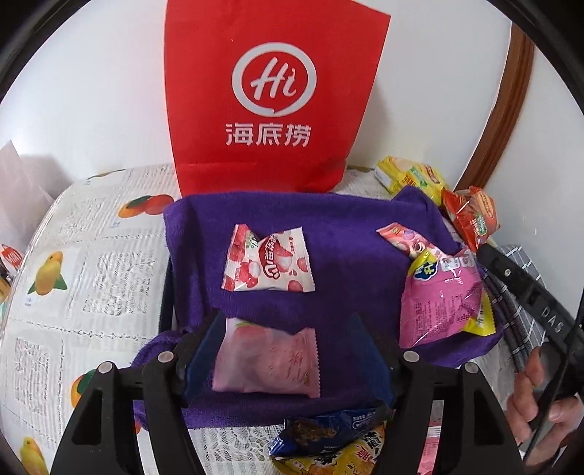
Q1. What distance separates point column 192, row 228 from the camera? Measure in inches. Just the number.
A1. 8.0

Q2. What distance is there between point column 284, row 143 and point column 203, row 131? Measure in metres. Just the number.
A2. 0.093

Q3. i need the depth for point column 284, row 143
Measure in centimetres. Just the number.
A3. 23.6

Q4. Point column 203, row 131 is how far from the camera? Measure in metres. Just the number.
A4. 0.206

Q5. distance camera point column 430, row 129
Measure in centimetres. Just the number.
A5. 35.7

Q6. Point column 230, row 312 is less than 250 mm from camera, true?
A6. Yes.

